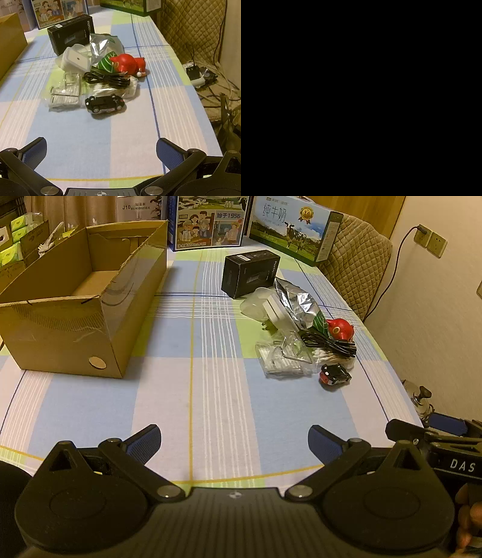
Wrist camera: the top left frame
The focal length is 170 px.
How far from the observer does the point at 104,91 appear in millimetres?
323

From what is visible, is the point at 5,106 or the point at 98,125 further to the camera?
the point at 5,106

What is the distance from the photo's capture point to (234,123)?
0.460 metres

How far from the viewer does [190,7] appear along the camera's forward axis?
29.59 inches

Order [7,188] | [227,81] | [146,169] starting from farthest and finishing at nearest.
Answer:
[227,81] > [146,169] > [7,188]

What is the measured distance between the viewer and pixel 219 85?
0.798 meters

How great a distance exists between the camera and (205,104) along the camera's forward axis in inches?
28.45

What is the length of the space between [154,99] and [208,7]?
0.742 meters

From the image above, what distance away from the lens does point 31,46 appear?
53.8 centimetres

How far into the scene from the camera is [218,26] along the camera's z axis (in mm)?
809

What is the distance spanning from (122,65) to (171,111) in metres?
0.125

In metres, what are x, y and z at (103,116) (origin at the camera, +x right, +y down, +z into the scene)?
(-0.029, 0.032, 0.303)

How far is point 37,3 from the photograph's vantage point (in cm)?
56.6

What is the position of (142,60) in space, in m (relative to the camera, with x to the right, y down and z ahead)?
(0.046, -0.076, 0.359)

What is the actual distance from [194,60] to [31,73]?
0.835m

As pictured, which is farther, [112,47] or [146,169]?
[112,47]

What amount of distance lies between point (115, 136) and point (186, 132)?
0.113 metres

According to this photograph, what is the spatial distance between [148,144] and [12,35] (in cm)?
50.3

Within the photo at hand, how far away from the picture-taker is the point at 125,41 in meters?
0.499

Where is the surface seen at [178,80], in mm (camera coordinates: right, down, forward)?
(122, -36, 359)

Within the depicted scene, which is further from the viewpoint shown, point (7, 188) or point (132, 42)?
point (132, 42)

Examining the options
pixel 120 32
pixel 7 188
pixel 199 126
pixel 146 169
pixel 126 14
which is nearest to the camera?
pixel 7 188

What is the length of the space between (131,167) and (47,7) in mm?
657
